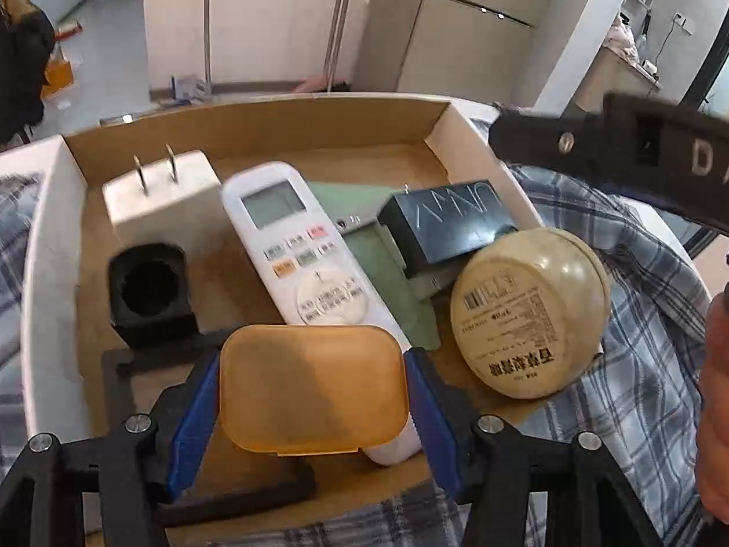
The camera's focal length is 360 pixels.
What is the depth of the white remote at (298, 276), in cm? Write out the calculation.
Real span ≈ 3.8 cm
Endpoints: (271, 294), (346, 246)
Span in pixels = sqrt((346 - 271)^2 + (294 - 246)^2) = 89 px
Distance from the camera = focal length * real span / span in pixels = 360 * 3.8 / 89 = 15.4 cm
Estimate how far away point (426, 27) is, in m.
0.925
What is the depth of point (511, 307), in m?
0.121
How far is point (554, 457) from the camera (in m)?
0.060
